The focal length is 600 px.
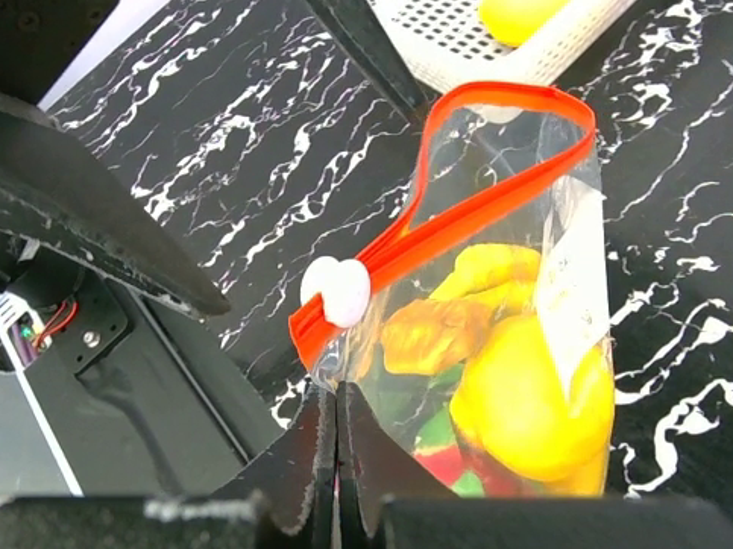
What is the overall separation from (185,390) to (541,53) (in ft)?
1.19

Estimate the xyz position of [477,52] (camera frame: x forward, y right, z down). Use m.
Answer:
(0.543, 0.097, -0.196)

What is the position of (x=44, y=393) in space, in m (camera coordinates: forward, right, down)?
(0.510, -0.287, 0.106)

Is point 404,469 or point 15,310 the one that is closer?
point 404,469

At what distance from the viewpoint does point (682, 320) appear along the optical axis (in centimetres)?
39.1

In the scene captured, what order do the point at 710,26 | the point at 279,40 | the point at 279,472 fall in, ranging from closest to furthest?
the point at 279,472 → the point at 710,26 → the point at 279,40

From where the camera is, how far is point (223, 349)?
48.2 cm

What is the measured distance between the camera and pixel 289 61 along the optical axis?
614mm

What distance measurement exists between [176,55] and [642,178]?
0.51 metres

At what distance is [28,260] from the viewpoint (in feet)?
1.62

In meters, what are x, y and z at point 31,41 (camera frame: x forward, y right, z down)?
(0.146, -0.083, -0.057)

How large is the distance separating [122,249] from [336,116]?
45.6 centimetres

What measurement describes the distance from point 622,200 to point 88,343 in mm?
453

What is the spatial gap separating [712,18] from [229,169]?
42.3 centimetres

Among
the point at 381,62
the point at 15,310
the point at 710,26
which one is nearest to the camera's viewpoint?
the point at 381,62

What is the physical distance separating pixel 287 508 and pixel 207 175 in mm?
539

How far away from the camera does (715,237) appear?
0.41 meters

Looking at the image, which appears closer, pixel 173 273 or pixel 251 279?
pixel 173 273

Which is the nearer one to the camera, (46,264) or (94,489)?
(94,489)

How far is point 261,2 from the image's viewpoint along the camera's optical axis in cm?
67.1

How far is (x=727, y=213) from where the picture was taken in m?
0.41

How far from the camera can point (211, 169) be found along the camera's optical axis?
577mm

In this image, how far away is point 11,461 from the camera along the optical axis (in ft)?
1.61
